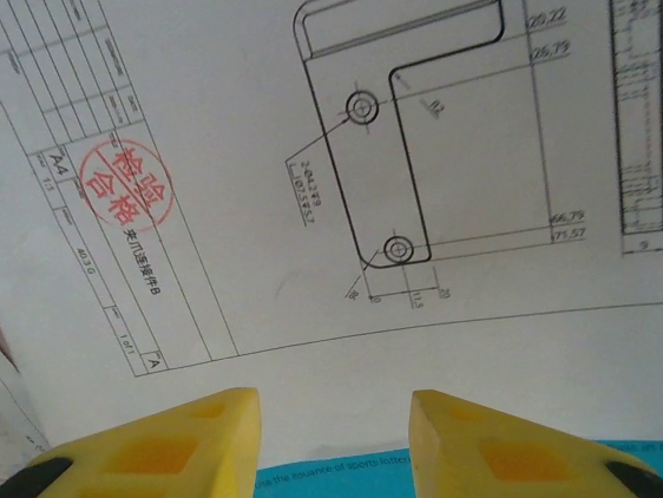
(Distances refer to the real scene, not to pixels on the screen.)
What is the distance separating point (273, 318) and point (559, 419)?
0.087m

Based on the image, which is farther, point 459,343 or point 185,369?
point 185,369

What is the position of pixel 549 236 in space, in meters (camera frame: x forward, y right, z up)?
(0.106, 0.050, 0.003)

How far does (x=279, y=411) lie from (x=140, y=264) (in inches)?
2.67

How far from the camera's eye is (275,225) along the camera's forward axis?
12.7 cm

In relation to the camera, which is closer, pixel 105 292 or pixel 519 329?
pixel 519 329

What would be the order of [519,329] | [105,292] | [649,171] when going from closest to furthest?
[649,171], [519,329], [105,292]

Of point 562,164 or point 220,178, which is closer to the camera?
point 562,164

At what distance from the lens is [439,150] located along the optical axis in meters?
0.105

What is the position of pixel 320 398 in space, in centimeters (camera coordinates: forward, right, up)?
(15.3, -0.4, -4.9)

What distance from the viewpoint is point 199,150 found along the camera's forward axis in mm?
122

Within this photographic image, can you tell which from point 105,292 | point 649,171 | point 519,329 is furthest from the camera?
point 105,292

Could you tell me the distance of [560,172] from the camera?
99 mm

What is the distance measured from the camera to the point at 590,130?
0.308 feet

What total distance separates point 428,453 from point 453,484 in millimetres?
14

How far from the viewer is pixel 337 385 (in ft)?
0.488

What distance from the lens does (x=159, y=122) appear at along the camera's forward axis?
0.122 meters

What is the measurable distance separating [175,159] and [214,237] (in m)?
0.024

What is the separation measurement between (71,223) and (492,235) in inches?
4.91

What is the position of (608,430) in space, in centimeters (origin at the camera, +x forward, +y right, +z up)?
(12.7, 7.6, -5.0)

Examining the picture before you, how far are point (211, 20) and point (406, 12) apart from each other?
0.045 m

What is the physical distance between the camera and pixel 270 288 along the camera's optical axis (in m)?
0.138

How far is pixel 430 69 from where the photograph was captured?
0.097m
